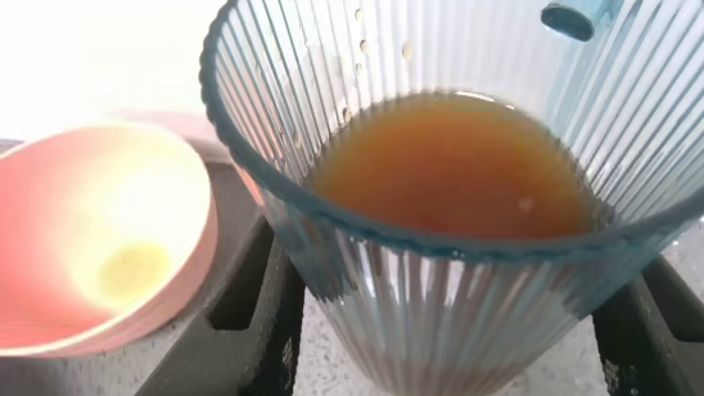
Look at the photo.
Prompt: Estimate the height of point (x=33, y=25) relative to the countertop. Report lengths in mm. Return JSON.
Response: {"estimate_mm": 103}

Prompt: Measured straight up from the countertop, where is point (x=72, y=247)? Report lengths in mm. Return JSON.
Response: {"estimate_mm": 19}

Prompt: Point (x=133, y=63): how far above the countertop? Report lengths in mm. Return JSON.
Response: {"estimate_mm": 83}

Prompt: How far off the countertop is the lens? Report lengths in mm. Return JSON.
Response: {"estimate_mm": 274}

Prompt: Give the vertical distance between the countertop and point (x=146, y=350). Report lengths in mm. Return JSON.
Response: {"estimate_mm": 0}

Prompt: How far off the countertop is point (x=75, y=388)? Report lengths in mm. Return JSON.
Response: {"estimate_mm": 0}

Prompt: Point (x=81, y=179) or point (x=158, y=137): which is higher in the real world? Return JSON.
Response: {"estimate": "point (x=158, y=137)"}

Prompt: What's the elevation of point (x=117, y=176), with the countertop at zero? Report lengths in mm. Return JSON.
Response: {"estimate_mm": 42}

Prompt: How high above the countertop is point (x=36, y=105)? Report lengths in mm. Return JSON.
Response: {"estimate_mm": 36}

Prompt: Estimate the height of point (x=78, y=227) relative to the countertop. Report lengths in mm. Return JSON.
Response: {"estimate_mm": 24}

